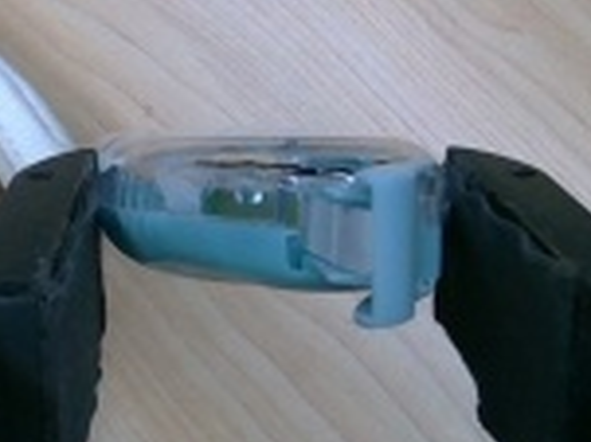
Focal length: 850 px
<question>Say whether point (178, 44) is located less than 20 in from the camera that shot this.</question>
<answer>yes</answer>
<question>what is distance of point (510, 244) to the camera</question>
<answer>That's 3.3 in.</answer>
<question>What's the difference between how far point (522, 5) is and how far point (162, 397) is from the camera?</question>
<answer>2.3 in.</answer>
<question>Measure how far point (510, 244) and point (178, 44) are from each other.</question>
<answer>Best guess: 8.5 in.</answer>
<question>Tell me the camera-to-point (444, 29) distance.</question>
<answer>Somewhere near 11.7 in.</answer>
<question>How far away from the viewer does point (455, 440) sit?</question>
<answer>10.0 in or so.</answer>
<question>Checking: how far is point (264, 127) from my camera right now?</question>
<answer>The camera is 10.9 in from point (264, 127).</answer>
